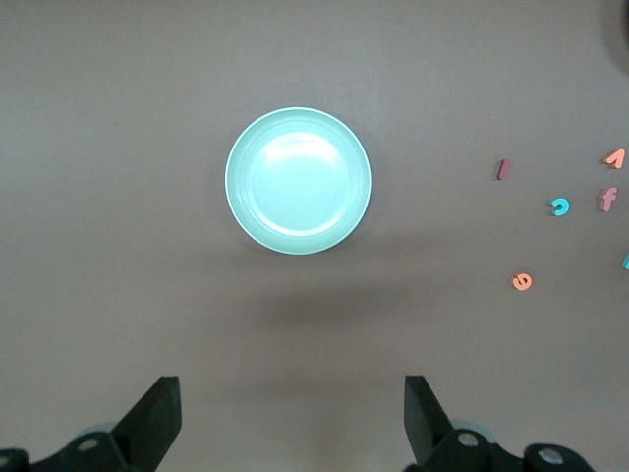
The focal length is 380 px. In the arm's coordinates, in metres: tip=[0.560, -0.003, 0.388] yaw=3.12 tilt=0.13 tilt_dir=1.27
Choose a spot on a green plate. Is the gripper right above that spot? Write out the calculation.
Green plate: at (298, 174)
Going straight down, the gripper lands at: (319, 225)
Error right in the image ≈ -0.029 m
Error up in the image ≈ 0.072 m
Image right, in the arm's axes = (cos(yaw), sin(yaw)) = (cos(3.12), sin(3.12)) = (-1.000, 0.022)
Image up, in the arm's axes = (-sin(yaw), cos(yaw)) = (-0.022, -1.000)
Move = error right · image right + error up · image up = -0.029 · (-1.000, 0.022) + 0.072 · (-0.022, -1.000) = (0.027, -0.073) m
Target = tip + move = (0.560, -0.003) + (0.027, -0.073) = (0.587, -0.076) m
Length of the move = √(0.027² + (-0.073)²) = 0.078 m
Lined up (within 0.02 m)? 0.078 ≥ 0.02, so no
